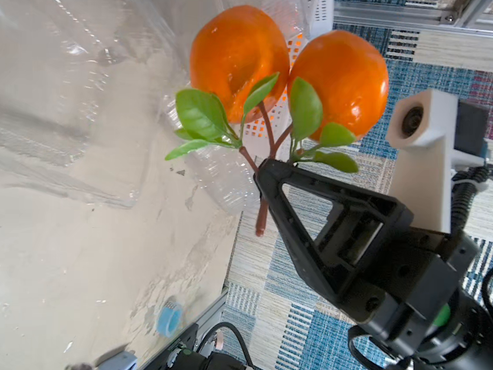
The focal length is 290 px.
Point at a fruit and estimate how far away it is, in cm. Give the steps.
Position in the image: (238, 49)
Opposite edges: (213, 93), (277, 25)
Apparent size = √((277 − 213)² + (93 − 25)²) = 93 px
Physical size ≈ 5.8 cm
Distance = focal length × physical size / apparent size = 290 × 5.8 / 93 = 18.1 cm
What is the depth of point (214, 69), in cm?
17.6
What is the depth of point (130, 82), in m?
0.275
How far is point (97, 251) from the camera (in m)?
0.294
